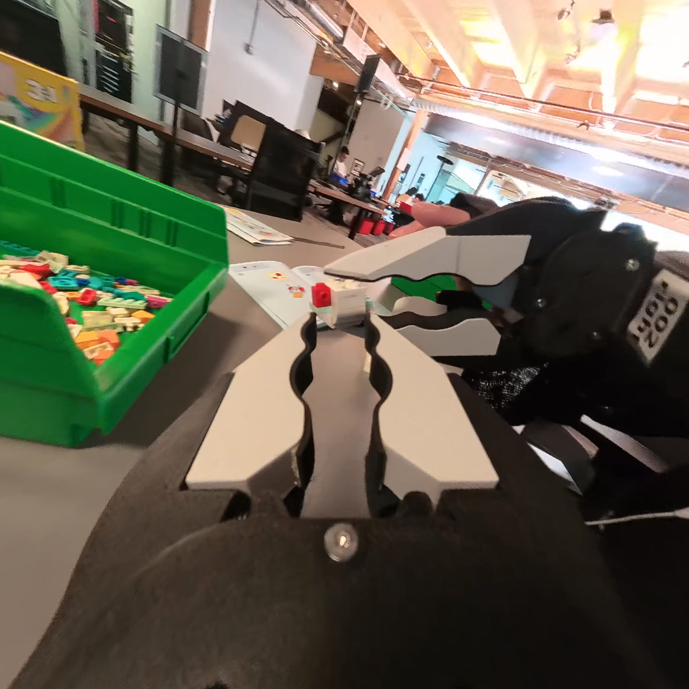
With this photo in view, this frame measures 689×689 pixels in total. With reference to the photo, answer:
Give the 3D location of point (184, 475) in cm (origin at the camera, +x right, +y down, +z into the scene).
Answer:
(-3.6, 2.9, 6.4)

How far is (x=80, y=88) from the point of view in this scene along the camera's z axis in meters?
1.762

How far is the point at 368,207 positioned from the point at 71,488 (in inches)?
142.36

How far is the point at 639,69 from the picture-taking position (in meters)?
3.796

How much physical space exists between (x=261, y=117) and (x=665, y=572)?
2.966 metres

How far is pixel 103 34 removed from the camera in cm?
416.4

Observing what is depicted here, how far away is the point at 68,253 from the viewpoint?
27.5cm

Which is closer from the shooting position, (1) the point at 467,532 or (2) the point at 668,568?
(1) the point at 467,532

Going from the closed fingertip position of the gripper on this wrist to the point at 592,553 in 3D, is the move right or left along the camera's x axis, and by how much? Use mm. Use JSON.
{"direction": "right", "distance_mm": 45}

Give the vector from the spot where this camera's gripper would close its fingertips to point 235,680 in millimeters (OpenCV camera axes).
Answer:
(-14, 58, -115)

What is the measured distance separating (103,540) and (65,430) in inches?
5.13

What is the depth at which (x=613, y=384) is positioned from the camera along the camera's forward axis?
8.60 inches

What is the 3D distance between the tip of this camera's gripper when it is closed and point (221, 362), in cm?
15.2

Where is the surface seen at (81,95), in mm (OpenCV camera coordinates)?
(-1388, -1316, 1527)

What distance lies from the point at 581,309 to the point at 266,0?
751.8 centimetres

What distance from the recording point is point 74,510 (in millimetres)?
135

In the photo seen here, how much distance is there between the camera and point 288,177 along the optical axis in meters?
2.125

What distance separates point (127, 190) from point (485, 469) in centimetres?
34.0

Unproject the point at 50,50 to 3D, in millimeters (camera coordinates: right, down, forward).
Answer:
(-2035, -2039, 2002)

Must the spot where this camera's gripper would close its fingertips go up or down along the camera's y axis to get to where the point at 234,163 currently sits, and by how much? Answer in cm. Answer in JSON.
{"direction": "up", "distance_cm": 132.4}

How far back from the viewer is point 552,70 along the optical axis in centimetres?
461.4

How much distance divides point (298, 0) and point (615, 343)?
6677 mm

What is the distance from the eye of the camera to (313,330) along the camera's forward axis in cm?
12.2

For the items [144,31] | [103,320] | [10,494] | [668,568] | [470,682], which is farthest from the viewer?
[144,31]

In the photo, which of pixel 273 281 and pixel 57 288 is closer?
pixel 57 288

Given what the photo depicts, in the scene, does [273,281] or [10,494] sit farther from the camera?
[273,281]

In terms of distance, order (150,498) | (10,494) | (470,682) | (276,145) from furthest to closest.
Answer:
(276,145)
(10,494)
(150,498)
(470,682)
